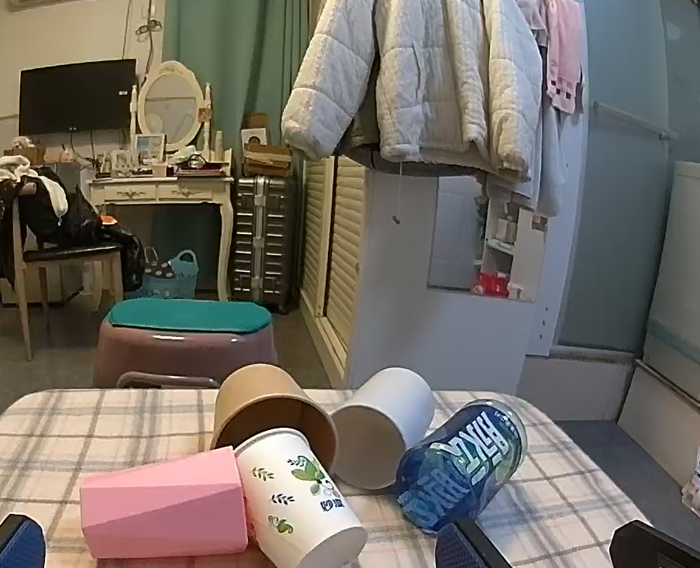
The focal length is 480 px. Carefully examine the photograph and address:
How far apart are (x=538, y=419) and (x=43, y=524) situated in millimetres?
502

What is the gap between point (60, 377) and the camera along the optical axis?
1503 millimetres

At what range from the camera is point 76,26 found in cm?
228.0

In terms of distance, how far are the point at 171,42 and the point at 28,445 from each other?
273.2cm

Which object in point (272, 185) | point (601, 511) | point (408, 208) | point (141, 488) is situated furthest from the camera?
point (272, 185)

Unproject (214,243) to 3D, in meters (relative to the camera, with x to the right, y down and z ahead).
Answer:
(-0.719, -0.229, 2.507)

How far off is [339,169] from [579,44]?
1120 millimetres

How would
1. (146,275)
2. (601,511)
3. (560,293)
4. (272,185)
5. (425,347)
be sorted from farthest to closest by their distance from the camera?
(272,185), (146,275), (560,293), (425,347), (601,511)

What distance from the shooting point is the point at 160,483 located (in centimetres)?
23.5

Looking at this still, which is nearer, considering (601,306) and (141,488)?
(141,488)

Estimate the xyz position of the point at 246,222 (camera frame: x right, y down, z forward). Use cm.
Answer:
(-51.2, -32.1, 237.4)

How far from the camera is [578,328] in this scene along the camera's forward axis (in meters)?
1.625

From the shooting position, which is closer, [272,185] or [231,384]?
[231,384]

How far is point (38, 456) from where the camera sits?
1.026 ft

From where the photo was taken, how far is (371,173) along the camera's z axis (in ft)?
4.243

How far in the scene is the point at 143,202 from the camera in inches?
87.92

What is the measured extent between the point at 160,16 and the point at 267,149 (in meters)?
1.135

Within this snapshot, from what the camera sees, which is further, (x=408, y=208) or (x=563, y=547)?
(x=408, y=208)

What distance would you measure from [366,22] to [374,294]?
2.433ft

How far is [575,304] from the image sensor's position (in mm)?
1596

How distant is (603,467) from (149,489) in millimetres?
1583

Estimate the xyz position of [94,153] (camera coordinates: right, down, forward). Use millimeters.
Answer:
(-1439, -842, 2480)

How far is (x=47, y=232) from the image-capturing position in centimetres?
158.9
